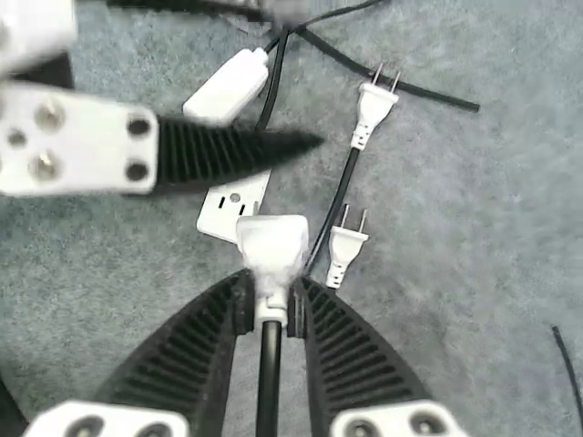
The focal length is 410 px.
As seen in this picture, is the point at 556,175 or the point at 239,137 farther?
the point at 556,175

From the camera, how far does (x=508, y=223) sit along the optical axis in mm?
286

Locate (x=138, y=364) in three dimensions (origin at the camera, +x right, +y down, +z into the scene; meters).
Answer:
(-0.034, 0.031, 0.087)

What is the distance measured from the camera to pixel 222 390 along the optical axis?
0.311 feet

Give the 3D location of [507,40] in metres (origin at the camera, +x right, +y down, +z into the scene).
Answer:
(0.138, -0.119, 0.274)

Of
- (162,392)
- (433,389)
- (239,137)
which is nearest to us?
(162,392)

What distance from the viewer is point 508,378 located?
0.30 m

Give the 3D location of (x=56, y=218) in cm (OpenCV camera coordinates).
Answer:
(-13.6, 0.0, 23.0)

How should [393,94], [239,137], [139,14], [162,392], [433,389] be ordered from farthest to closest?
[433,389], [393,94], [139,14], [239,137], [162,392]

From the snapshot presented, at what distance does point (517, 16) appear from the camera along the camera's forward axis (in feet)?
0.90

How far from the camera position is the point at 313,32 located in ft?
0.81

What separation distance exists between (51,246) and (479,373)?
28.8 centimetres

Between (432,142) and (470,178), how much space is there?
0.04 meters

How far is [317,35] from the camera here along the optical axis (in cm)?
24.9

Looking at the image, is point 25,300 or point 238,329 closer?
point 238,329

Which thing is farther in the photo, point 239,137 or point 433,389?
point 433,389

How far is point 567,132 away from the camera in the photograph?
0.948 feet

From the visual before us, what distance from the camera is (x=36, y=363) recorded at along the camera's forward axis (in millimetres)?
236

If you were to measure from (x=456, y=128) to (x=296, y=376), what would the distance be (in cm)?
19.3

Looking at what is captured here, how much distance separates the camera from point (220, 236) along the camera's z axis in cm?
23.0

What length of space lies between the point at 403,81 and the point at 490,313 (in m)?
0.17

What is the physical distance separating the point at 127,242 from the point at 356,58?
177 millimetres
